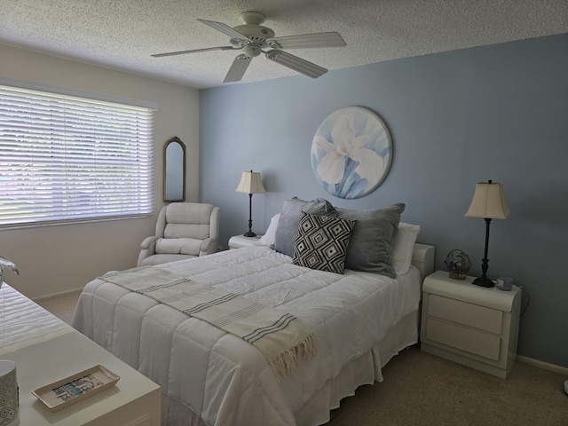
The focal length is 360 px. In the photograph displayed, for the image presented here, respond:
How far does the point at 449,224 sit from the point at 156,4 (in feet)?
8.93

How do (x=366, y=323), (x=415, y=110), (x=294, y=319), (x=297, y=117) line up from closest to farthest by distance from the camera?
(x=294, y=319)
(x=366, y=323)
(x=415, y=110)
(x=297, y=117)

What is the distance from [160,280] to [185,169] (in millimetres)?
2755

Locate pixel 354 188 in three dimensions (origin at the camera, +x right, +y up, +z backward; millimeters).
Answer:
(692, 239, -3559)

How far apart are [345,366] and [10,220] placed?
3.32 meters

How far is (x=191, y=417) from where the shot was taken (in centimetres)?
172

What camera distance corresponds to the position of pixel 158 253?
4078mm

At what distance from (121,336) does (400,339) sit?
6.39 ft

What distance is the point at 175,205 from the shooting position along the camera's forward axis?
4.42m

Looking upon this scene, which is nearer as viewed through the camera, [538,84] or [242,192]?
[538,84]

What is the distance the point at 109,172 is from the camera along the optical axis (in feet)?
13.5

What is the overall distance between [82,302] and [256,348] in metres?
1.40

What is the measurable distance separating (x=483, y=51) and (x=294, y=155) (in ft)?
6.50

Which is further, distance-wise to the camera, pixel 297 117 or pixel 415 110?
pixel 297 117

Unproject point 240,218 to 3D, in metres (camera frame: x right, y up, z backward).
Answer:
(-0.56, -0.07, -4.63)

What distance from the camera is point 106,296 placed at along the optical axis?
2186mm

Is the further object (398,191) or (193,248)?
(193,248)

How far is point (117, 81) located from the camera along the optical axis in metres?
4.02

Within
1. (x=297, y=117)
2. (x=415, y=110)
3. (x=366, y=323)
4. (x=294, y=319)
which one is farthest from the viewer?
(x=297, y=117)

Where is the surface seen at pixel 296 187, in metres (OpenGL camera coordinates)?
(0.14, 0.28, -4.04)

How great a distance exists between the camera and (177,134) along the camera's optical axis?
15.6 feet

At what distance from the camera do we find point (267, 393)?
1.53m

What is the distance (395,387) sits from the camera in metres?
2.42
